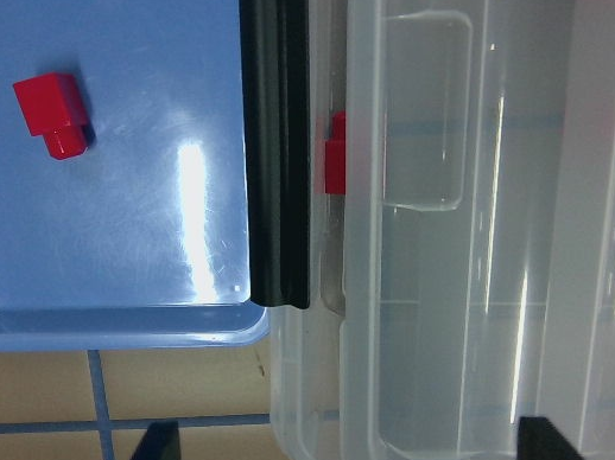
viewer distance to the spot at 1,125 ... 41 centimetres
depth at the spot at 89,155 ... 42 centimetres
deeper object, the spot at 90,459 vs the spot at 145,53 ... the spot at 90,459
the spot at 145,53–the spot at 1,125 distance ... 12 centimetres
